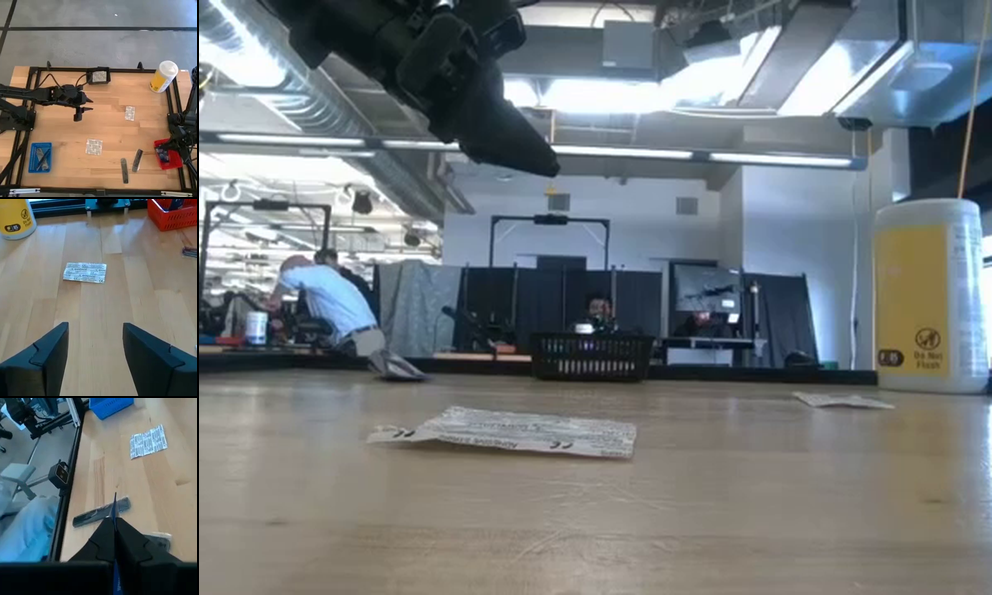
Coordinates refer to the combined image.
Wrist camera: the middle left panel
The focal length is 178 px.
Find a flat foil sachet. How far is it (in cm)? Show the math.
Position in the image: (85, 273)
Edges: (64, 270), (106, 273)
Size in pixels = √((106 − 64)² + (273 − 270)²) = 42 px
Actual size ≈ 9.3 cm
Depth = focal length × actual size ÷ size in pixels = 178 × 9.3 ÷ 42 = 39.4 cm
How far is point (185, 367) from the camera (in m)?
0.057
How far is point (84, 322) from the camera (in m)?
0.312
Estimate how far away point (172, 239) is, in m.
0.419
